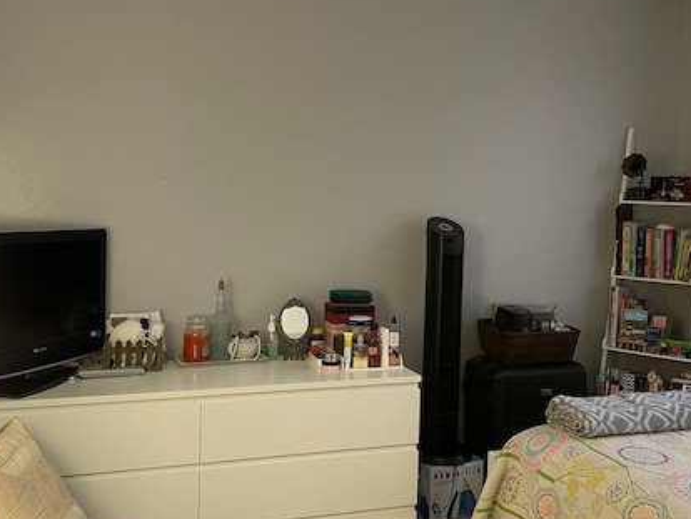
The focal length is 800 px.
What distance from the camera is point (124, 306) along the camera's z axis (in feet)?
10.7

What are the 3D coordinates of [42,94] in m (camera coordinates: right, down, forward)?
(-1.18, -0.64, 3.11)

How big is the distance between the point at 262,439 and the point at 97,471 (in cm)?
58

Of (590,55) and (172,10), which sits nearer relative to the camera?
(172,10)

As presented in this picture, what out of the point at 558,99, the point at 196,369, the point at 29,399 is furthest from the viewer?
the point at 558,99

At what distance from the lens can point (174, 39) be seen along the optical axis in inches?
128

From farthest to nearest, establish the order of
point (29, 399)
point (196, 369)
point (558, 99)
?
1. point (558, 99)
2. point (196, 369)
3. point (29, 399)

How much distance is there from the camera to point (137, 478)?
2784mm

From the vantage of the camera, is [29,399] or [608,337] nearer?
[29,399]

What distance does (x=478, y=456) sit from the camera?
11.7 ft

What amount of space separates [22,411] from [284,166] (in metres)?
1.46

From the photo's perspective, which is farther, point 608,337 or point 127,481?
point 608,337

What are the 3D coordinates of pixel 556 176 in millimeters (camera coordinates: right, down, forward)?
(1039, -411, 3907)

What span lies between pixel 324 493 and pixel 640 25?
276cm

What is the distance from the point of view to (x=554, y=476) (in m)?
2.72

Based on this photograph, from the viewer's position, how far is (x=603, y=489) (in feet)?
8.33

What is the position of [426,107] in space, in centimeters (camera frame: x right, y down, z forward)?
(37, -70, 366)

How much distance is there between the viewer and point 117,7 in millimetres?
3180

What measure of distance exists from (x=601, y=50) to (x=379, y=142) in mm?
1271

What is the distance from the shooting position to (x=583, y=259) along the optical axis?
3995 mm

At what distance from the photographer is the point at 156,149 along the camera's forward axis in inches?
128

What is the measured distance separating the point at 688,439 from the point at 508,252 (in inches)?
50.3

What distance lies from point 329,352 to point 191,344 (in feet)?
1.84
